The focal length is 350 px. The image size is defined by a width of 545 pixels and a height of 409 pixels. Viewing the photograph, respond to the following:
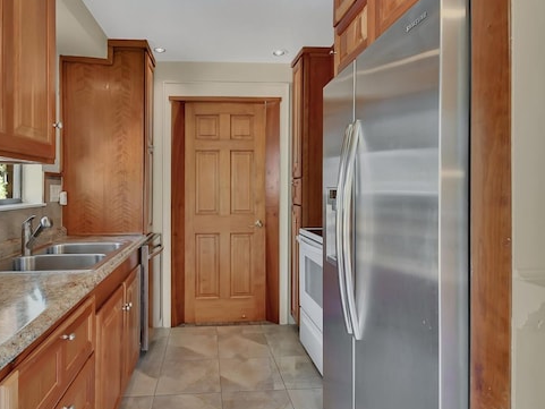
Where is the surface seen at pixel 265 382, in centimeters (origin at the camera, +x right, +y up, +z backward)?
(-5, -117, -229)

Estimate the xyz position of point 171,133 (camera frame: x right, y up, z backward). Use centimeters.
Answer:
(-92, 65, -310)

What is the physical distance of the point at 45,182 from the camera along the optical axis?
2187 mm

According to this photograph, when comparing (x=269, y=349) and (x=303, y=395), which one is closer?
(x=303, y=395)

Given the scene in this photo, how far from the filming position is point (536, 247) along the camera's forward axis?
869 millimetres

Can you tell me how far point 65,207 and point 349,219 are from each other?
2176mm

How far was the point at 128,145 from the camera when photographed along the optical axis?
2.60 metres

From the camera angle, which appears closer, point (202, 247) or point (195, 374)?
point (195, 374)

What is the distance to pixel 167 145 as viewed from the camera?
10.1 ft

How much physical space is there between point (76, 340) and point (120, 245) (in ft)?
3.40

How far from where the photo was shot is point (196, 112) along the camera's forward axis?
325 cm

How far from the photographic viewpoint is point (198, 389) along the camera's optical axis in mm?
2169

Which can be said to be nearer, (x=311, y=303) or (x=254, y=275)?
(x=311, y=303)

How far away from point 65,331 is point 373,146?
1.18 metres

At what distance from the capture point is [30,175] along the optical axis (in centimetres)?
211

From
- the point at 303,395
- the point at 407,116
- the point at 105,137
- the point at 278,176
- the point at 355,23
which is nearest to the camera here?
the point at 407,116

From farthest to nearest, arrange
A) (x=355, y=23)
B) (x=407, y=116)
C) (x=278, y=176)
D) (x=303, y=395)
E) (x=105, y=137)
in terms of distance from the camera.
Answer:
1. (x=278, y=176)
2. (x=105, y=137)
3. (x=303, y=395)
4. (x=355, y=23)
5. (x=407, y=116)

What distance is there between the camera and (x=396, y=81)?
44.4 inches

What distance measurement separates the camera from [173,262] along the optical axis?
126 inches

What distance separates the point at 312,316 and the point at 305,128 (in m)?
1.49

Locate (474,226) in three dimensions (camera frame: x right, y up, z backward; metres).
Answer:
(0.51, -0.06, -0.95)

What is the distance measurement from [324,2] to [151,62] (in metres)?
1.48

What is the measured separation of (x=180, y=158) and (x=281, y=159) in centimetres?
94
